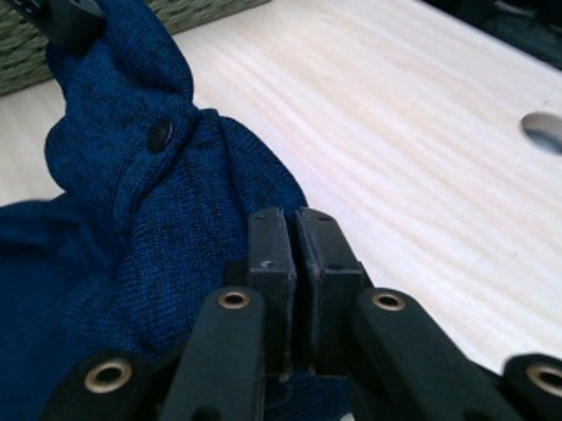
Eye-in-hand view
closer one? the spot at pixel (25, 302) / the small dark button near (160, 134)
The small dark button near (160, 134)
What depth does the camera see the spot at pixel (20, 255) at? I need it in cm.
Approx. 20.3 cm
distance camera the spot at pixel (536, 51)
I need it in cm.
Approx. 154.9 cm
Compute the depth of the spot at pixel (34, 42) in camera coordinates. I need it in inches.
Approx. 11.2 in
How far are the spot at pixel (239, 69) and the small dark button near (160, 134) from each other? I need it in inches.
Approx. 9.9 in
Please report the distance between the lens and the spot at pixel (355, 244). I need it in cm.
Approx. 24.0 cm
